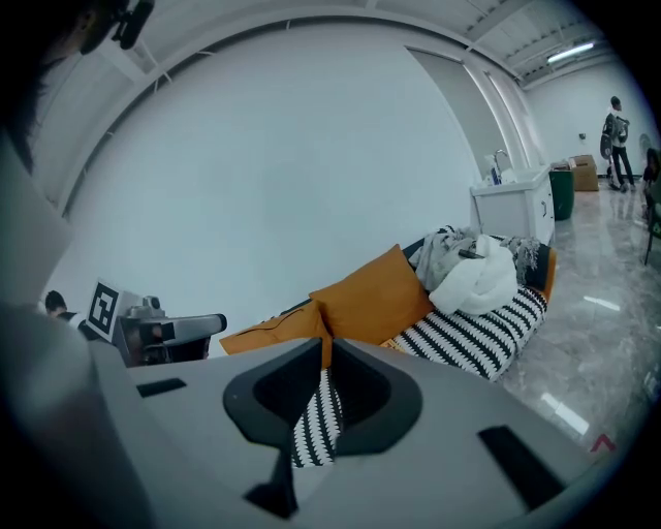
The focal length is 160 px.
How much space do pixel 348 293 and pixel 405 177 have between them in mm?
757

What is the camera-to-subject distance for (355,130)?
0.727m

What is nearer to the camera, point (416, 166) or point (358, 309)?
point (358, 309)

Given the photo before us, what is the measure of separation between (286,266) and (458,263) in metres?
0.809

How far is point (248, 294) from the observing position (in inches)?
30.66

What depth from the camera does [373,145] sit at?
75.5 cm

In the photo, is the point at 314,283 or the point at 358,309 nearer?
the point at 358,309

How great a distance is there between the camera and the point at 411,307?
68.3 centimetres

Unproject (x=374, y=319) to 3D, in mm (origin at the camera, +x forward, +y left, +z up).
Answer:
(669, -196, -256)

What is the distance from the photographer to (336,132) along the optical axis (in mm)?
714

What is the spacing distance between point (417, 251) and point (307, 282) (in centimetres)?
64.4

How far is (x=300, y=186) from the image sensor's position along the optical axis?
73.6 centimetres

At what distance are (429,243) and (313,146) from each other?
83.1 cm

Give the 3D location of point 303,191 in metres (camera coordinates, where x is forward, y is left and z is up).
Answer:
(0.742, 0.141, 0.362)

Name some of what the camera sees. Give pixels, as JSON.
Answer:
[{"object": "striped seat", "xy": [486, 337]}]

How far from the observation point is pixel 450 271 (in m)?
0.553

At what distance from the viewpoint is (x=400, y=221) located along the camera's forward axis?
2.786 ft
